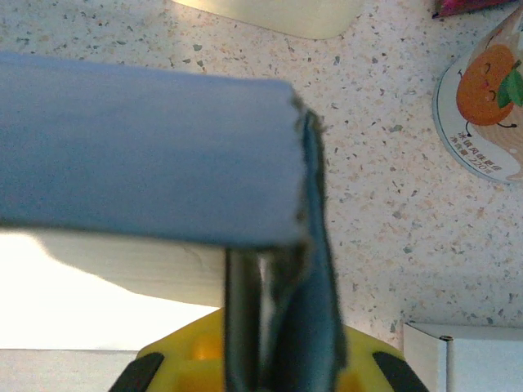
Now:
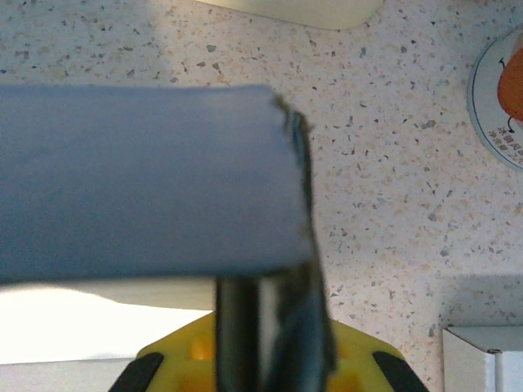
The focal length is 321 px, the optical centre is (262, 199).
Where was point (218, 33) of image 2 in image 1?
[205, 35]
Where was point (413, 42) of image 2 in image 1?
[383, 54]
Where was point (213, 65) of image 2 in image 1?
[198, 62]
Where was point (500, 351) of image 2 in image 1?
[451, 338]
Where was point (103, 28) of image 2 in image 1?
[100, 24]
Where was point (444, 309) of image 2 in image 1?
[406, 306]
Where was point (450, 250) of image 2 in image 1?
[413, 247]
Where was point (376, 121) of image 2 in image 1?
[346, 122]
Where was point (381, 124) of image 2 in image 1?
[351, 125]
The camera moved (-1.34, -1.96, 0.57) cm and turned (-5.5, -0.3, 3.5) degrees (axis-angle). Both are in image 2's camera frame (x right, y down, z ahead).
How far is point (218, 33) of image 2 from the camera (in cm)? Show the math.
In image 1: (205, 35)
Lens distortion: small
With the camera's turn undone = (205, 35) rotated by (5.5, 0.3, -3.5) degrees = (192, -2)
Parallax in y = -2 - 33 = -35 px
Pixels from centre = -2 - 199 = -201 px
Depth = (focal length * move down - pixels from centre * move ahead) / parallax = (321 * (-1.96) - (-201) * 0.57) / (-35) = (-629.16 - (-114.57)) / (-35) = -514.59 / (-35) = 14.7 cm
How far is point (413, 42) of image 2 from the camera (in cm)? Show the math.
In image 1: (383, 54)
Lens distortion: small
With the camera's turn undone = (383, 54) rotated by (5.5, 0.3, -3.5) degrees = (381, 7)
Parallax in y = 7 - 42 = -35 px
Pixels from centre = 7 - 199 = -192 px
Depth = (focal length * move down - pixels from centre * move ahead) / parallax = (321 * (-1.96) - (-192) * 0.57) / (-35) = (-629.16 - (-109.44)) / (-35) = -519.72 / (-35) = 14.8 cm
